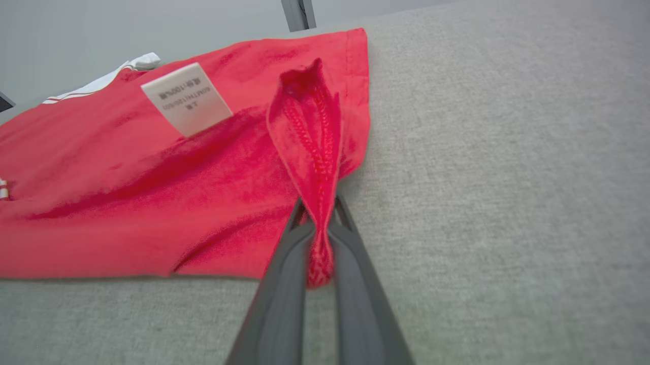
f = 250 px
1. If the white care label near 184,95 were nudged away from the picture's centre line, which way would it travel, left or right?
left
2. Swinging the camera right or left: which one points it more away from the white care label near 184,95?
right
